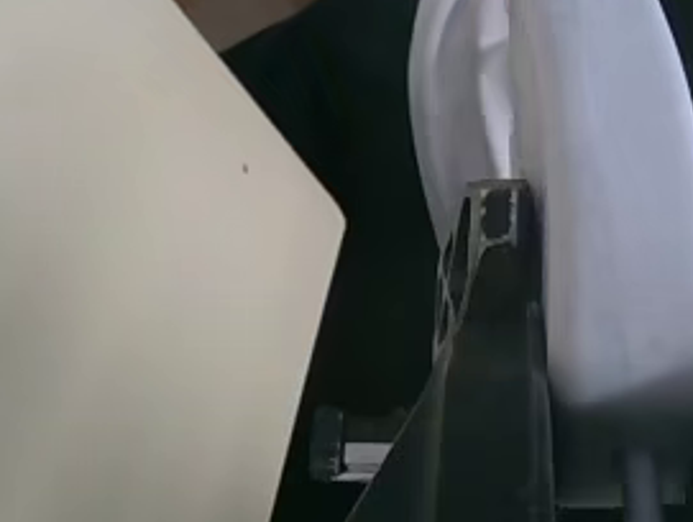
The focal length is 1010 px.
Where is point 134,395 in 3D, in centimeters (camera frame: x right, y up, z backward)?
(-7.0, -4.6, -36.1)

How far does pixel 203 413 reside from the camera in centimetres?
39.2

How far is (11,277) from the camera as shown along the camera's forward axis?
33.8 centimetres

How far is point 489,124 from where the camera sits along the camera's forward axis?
0.719 meters

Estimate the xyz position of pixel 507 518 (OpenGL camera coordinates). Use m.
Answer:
(0.010, -0.016, -0.062)

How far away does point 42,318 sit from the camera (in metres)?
0.342

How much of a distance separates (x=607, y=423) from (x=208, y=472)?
12.45 inches

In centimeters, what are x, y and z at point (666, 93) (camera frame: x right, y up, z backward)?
(2.7, 1.4, -8.3)

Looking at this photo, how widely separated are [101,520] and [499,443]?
10.77 inches

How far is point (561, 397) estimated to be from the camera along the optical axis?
74 millimetres

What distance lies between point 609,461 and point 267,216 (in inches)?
18.00

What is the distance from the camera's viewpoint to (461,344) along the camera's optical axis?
0.075 m

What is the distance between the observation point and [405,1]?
77.6 centimetres

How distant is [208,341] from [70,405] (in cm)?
9.3

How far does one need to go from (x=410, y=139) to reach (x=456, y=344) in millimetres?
691

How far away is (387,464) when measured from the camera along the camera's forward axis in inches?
2.76

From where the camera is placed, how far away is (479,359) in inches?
2.88
